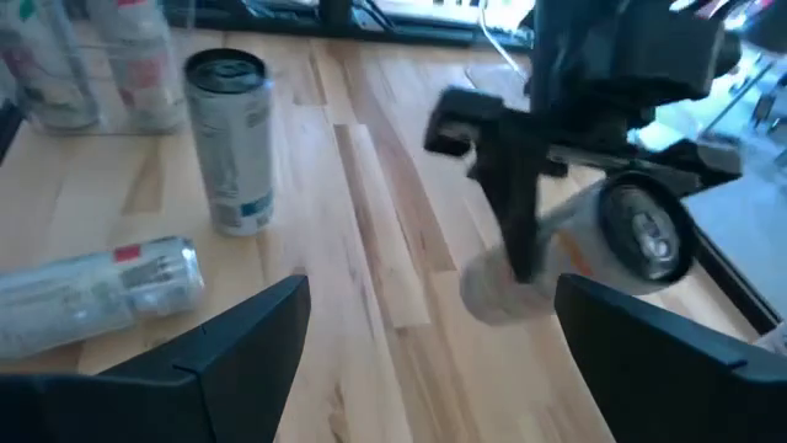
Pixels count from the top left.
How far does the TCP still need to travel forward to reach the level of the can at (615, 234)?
approximately 6.8 centimeters

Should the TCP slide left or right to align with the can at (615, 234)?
right

